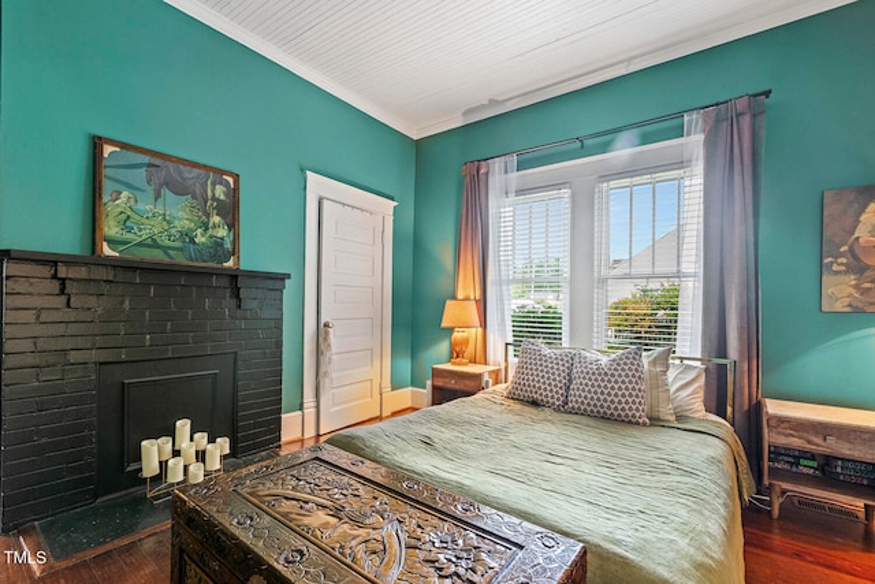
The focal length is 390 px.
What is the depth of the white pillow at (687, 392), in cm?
232.2
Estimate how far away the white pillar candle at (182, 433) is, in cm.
236.5
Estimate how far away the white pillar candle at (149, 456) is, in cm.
217.8
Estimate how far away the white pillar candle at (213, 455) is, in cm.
236.7
